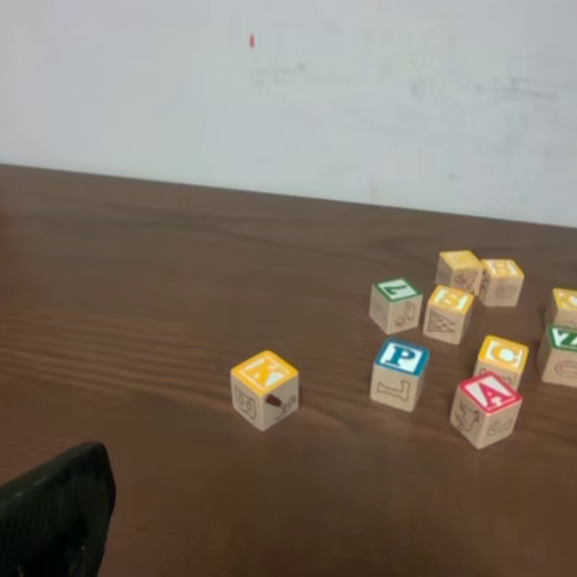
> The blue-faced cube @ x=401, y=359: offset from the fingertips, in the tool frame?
right by 1.0 in, down by 4.4 in, forward by 8.1 in
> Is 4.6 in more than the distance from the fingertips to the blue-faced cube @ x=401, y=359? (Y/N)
N
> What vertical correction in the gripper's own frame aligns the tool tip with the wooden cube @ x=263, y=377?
down by 4.3 in
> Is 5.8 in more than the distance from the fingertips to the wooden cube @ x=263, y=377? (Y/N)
N
